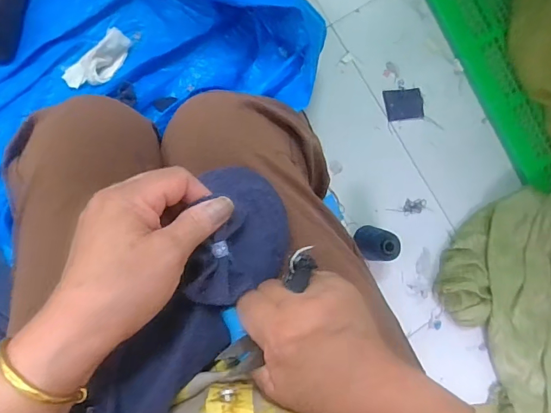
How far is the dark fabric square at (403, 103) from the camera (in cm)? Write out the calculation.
Opposite edges: (384, 106), (423, 101)
True size ~ 7.9 cm
Apparent size = sqrt((423 - 384)**2 + (106 - 101)**2) = 39 px
Focal length ~ 420 px
Distance from the camera = focal length * true size / apparent size = 420 * 7.9 / 39 = 85.1 cm
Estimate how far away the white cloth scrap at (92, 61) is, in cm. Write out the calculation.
Opposite edges: (71, 88), (126, 36)
True size ~ 13.4 cm
Apparent size = sqrt((126 - 71)**2 + (88 - 36)**2) = 76 px
Distance from the camera = focal length * true size / apparent size = 420 * 13.4 / 76 = 74.1 cm
